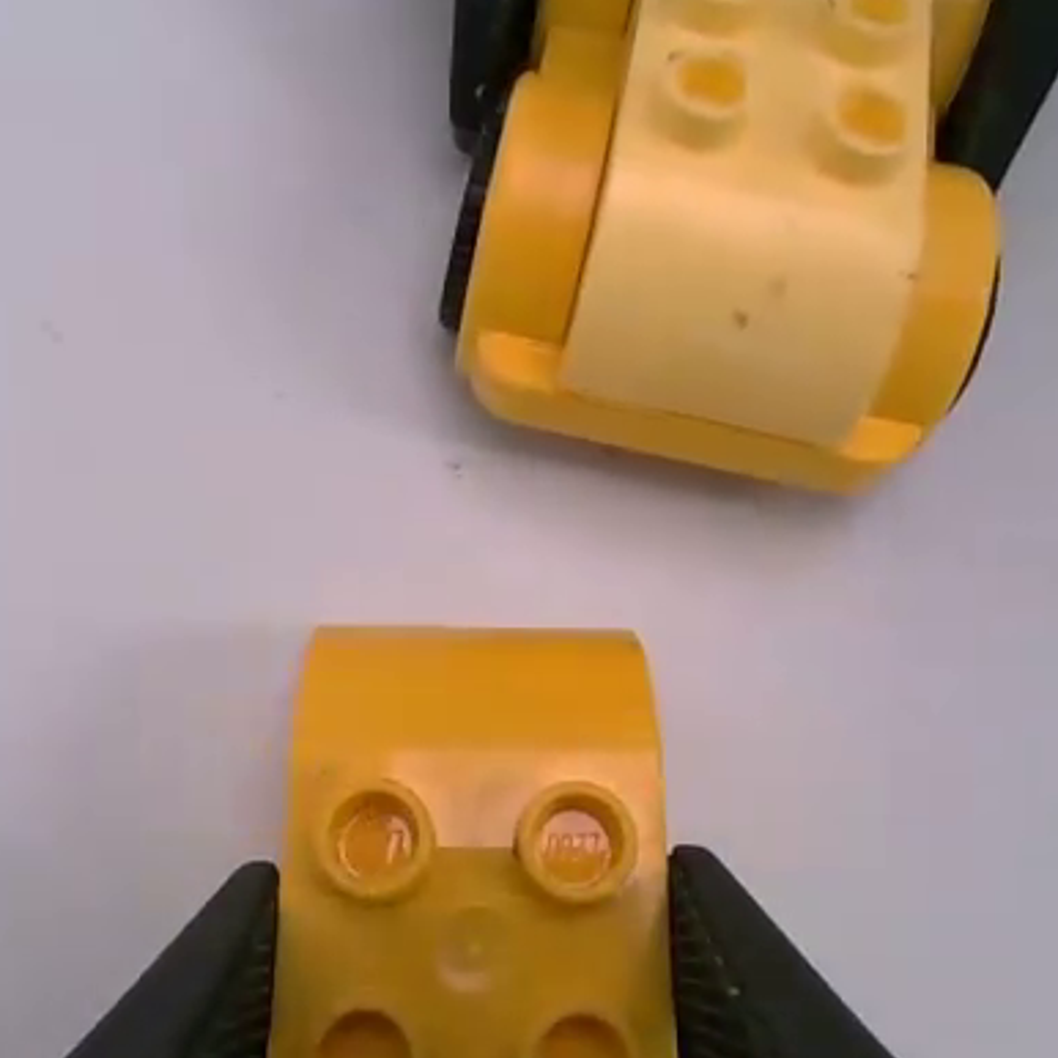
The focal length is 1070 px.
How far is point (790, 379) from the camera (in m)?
0.110
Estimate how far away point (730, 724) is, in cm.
12.4
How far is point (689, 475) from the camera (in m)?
0.136
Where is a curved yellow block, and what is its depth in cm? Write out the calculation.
Pixel: (472, 960)
Edge pixels: (278, 901), (667, 901)
Apparent size = 667 - 278 = 389 px
Actual size ≈ 3.1 cm
Depth = focal length * actual size / apparent size = 1070 * 3.1 / 389 = 8.5 cm
